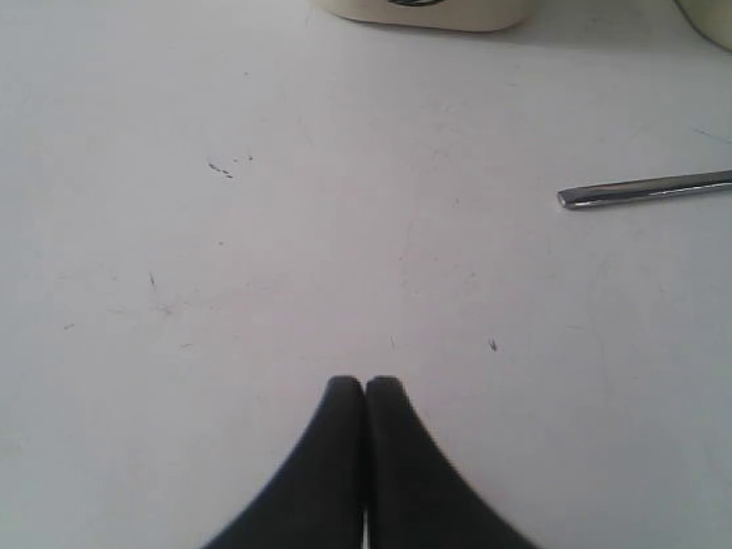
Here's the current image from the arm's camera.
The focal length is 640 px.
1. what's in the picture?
A scuffed white surface with a thin shiny metal piece at the right, parts of two cream-coloured objects along the top edge, and dark gripper fingers at the bottom.
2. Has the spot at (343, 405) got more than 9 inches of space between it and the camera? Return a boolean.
false
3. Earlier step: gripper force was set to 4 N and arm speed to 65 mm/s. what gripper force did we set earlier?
The gripper force was set to 4 N.
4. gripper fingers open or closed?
Closed, or very nearly.
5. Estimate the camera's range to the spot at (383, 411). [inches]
4.0
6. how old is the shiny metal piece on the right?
Can't tell its age from a photo.
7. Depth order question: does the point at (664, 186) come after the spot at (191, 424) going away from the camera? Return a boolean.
true
